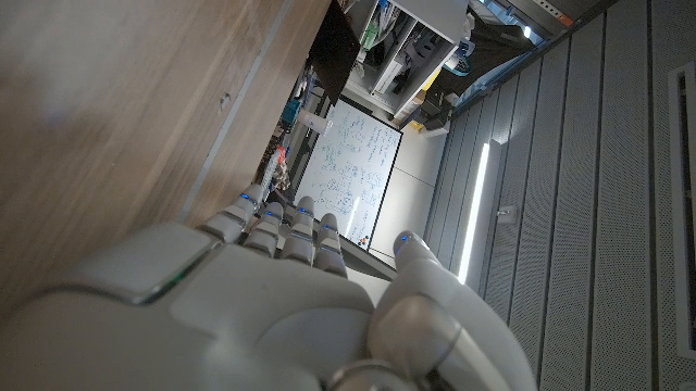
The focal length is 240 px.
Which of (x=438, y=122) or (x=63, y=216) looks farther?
(x=438, y=122)

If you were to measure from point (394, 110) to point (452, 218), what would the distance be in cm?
116.6

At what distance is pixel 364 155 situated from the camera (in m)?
2.29

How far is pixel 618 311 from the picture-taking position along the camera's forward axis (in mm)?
1010

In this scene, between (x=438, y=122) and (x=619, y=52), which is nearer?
(x=619, y=52)

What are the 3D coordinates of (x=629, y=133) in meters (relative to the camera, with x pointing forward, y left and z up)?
(1.173, -1.390, 0.307)

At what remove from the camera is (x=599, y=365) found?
1.01 m

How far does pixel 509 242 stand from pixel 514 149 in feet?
2.22

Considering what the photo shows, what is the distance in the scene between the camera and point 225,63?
20.9cm

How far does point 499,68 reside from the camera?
2.17 meters

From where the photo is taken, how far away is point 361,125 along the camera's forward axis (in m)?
2.32

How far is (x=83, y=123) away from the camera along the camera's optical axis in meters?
0.10

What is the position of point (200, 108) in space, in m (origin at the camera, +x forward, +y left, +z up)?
(0.196, 0.116, 0.070)

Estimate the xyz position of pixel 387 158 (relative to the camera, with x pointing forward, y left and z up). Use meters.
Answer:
(2.354, -0.434, 0.392)

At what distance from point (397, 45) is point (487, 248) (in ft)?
5.44

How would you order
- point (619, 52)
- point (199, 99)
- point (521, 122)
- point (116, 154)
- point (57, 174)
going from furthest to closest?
point (521, 122), point (619, 52), point (199, 99), point (116, 154), point (57, 174)

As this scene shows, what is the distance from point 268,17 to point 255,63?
0.04 meters

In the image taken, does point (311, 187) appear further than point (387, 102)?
No

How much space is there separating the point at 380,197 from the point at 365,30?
49.95 inches

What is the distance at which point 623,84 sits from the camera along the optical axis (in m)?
1.26

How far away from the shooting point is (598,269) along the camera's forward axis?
1.12 meters

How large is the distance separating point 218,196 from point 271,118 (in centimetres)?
19.9

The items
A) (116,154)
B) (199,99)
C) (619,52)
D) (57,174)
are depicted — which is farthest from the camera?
(619,52)
